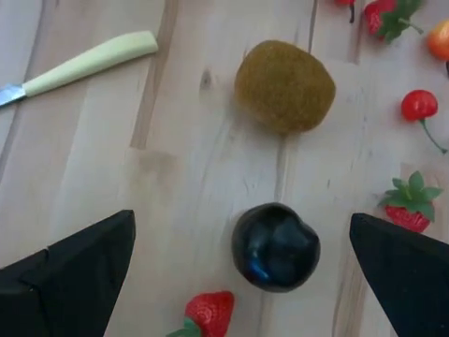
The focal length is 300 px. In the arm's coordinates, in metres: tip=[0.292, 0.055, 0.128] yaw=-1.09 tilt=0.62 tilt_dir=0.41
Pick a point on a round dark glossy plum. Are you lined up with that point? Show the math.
Round dark glossy plum: pixel (275, 247)
Where the gripper would land if it went straight down: (222, 240)
Offset right in the image ≈ 0.028 m
Offset up in the image ≈ -0.007 m
Image right, in the arm's axes = (cos(yaw), sin(yaw)) = (cos(-1.09), sin(-1.09)) = (0.462, -0.887)
Image up, in the arm's axes = (-sin(yaw), cos(yaw)) = (0.887, 0.462)
Move = offset right * image right + offset up * image up = 0.028 * (0.462, -0.887) + (-0.007) * (0.887, 0.462) = (0.007, -0.028) m
Target = tip + move = (0.292, 0.055) + (0.007, -0.028) = (0.299, 0.027) m
Length of the move = sqrt(0.007^2 + (-0.028)^2) = 0.029 m
Lined up (within 0.02 m)? 0.029 >= 0.02, so no
